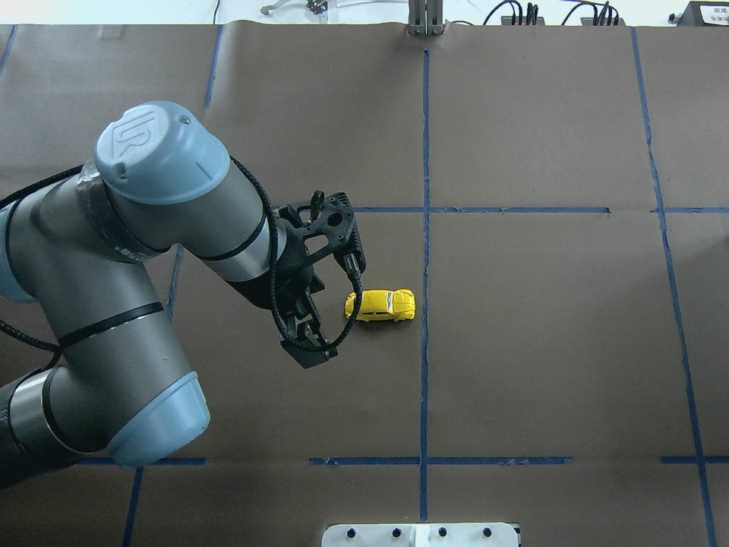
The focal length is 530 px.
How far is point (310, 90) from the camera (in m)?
0.981
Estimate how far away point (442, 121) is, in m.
0.966
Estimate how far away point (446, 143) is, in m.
0.944
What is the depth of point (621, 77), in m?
1.000
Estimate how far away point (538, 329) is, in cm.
82.8
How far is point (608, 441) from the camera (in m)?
0.768
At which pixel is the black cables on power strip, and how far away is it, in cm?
(610, 17), 112.9 cm
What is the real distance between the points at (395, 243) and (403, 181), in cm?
12.0
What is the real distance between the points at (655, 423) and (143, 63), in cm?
109.0
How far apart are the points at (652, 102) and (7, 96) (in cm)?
118.7
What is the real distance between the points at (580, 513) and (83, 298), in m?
0.656
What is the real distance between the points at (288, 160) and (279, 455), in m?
0.490
